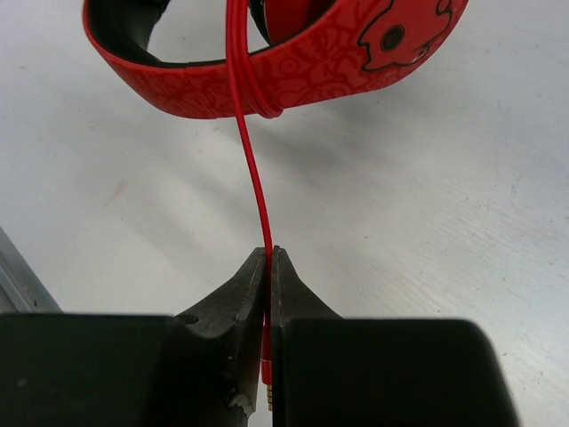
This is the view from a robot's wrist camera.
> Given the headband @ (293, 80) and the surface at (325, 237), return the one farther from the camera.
the surface at (325, 237)
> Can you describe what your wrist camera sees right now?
My dark gripper jaws are at the bottom of the view, closed around a thin red cable that ends in a metal plug. The cable leads up to a red, patterned, curved item that looks like part of a pair of headphones, with some of the cable wrapped around it. Behind everything is a pale, slightly scuffed surface.
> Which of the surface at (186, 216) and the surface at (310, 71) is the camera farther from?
the surface at (186, 216)
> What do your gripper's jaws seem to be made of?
They seem to be made of black plastic or a similar dark, rigid material.
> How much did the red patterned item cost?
I can't tell what it cost from this photo.
